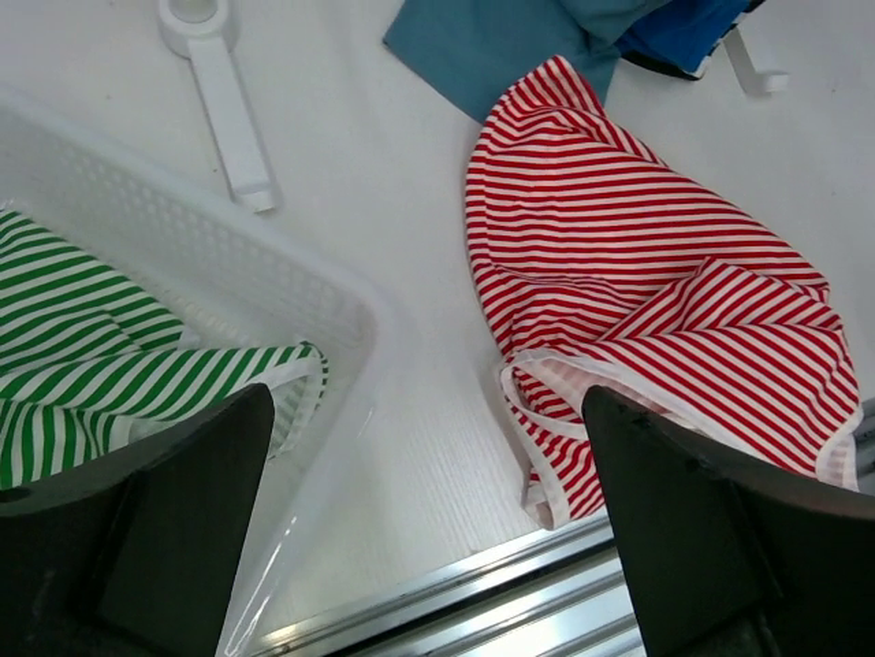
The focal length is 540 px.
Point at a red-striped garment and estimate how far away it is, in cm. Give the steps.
Position in the image: (621, 277)
Endpoints: (490, 326), (793, 250)
Apparent size = √((793 - 490)² + (326 - 250)²) = 312 px
Real size ≈ 25.8 cm
Depth = focal length · real size / apparent size = 540 · 25.8 / 312 = 44.7 cm
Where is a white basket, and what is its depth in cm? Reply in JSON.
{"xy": [233, 274], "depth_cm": 34.5}
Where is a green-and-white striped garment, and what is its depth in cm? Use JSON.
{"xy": [99, 375], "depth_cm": 28.5}
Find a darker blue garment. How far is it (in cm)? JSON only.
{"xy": [678, 33], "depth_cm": 45.3}
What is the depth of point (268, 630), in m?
0.346
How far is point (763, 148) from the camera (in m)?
0.507
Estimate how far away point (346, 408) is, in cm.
28.9
